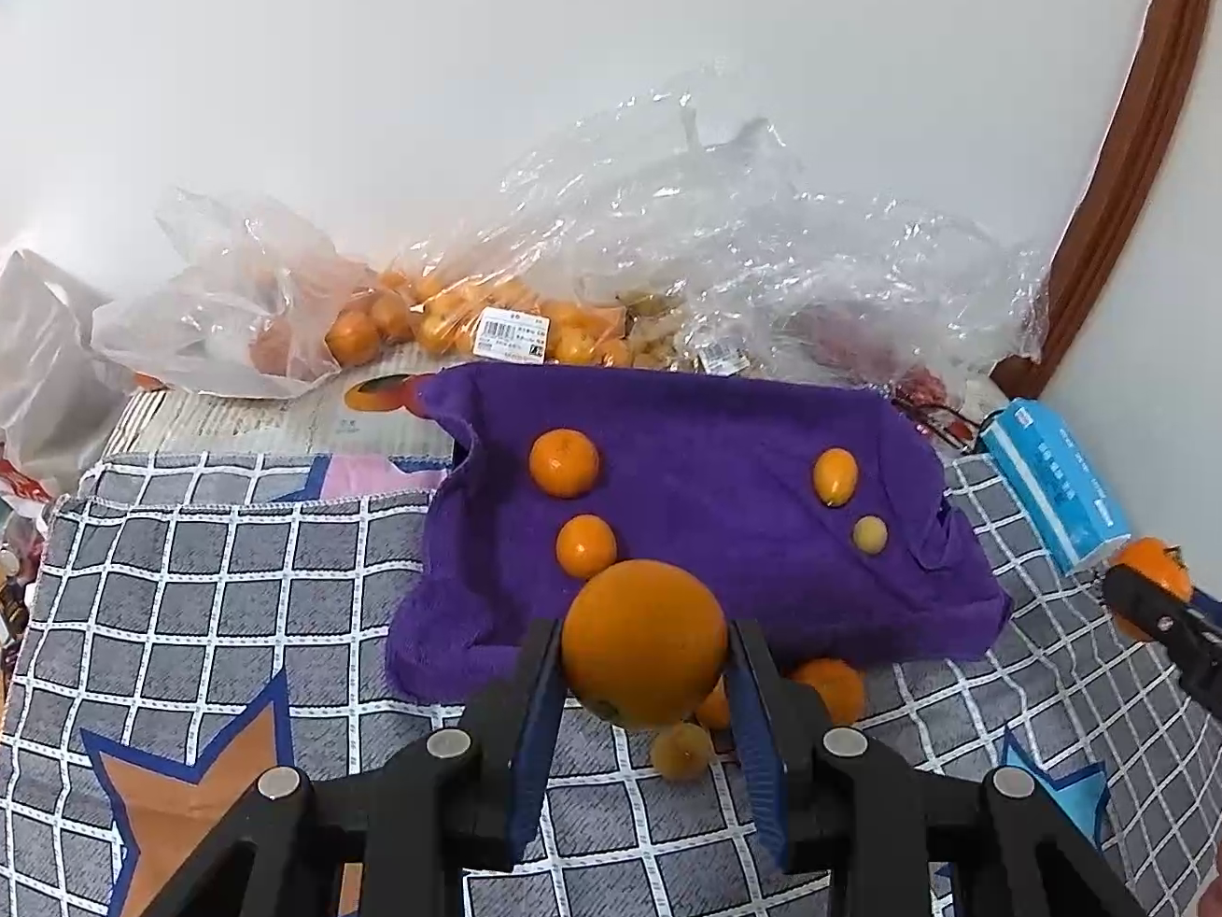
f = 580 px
Prompt: Compared with the purple towel near <708, 461>, is the orange near <645, 630> down or up in the picture?
Response: Down.

Prompt: Is the orange near <645, 630> too wide to be grasped by fingers that can open only to 1 cm? Yes or no?
Response: Yes.

Prompt: would the orange near <645, 630> travel farther from the camera or closer to it on its way to the purple towel near <708, 461>?
Response: Farther.

